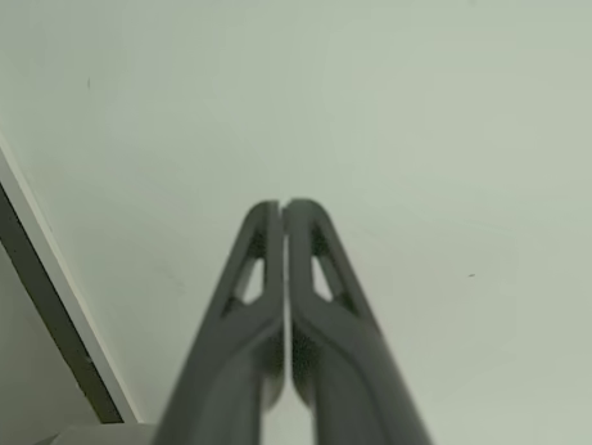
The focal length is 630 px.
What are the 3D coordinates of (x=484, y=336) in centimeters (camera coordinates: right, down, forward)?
(25.3, 15.2, 86.5)

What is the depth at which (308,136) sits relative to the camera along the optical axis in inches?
27.34

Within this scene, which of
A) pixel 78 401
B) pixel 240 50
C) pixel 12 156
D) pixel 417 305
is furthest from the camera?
pixel 78 401

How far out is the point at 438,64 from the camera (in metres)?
0.64

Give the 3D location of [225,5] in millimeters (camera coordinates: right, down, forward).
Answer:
(-70, -217, 609)

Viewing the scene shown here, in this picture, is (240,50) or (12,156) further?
(12,156)

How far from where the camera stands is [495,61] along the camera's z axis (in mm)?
635

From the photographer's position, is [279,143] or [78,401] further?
[78,401]

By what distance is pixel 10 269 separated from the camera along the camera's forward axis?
822 millimetres

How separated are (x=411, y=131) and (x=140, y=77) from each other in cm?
30.1

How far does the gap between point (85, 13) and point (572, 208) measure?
1.920 ft

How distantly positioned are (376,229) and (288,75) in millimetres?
227

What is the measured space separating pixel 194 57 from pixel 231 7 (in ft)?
0.23

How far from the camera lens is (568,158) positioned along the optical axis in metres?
0.70

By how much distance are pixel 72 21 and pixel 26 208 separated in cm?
25.5

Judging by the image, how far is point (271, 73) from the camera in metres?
0.65

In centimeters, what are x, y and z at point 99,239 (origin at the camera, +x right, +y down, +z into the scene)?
(-25.2, 2.2, 79.8)

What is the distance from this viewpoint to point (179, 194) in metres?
0.75

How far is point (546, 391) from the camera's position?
3.041 ft

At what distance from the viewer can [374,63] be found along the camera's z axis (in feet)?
2.10

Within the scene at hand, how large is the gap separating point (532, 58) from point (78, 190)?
536mm

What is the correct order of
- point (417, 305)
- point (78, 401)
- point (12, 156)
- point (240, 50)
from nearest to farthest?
point (240, 50)
point (12, 156)
point (417, 305)
point (78, 401)

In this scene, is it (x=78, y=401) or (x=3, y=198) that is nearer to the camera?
(x=3, y=198)
